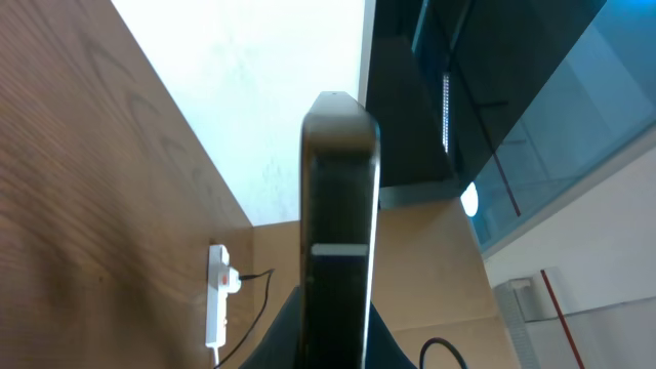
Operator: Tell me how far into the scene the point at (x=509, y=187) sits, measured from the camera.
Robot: 9.4 ft.
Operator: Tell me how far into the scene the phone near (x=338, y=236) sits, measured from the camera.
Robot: 0.2 ft.
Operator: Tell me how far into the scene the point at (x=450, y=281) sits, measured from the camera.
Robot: 3.6 ft.
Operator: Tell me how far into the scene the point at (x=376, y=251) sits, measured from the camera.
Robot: 3.8 ft.
